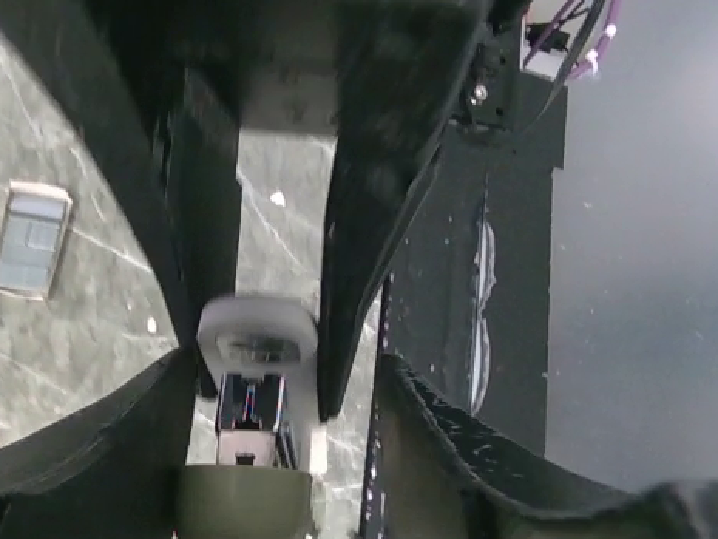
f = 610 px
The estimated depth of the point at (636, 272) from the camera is 44.7 cm.
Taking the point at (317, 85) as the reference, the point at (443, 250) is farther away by 25.3 cm.
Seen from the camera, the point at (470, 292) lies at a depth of 39.6 cm.
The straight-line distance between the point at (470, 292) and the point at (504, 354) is 4.5 cm.
